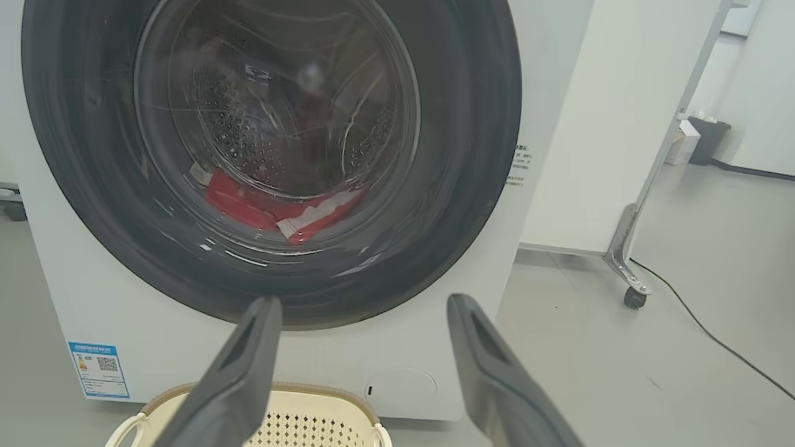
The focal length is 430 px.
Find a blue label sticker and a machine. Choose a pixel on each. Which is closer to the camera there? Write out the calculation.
Blue label sticker: at (96, 357), depth ≈ 53.0 cm
Machine: at (281, 88), depth ≈ 43.4 cm
Compare the depths: 43.4 < 53.0
Closer to the camera: machine
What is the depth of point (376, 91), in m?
0.422
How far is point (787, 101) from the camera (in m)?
2.136
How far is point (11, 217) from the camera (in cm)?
92.9
